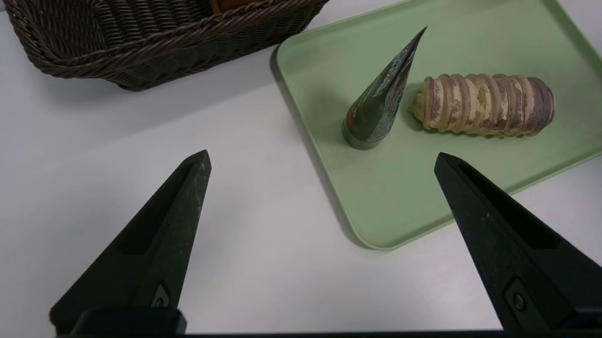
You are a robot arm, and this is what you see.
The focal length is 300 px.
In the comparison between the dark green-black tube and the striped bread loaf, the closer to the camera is the dark green-black tube.
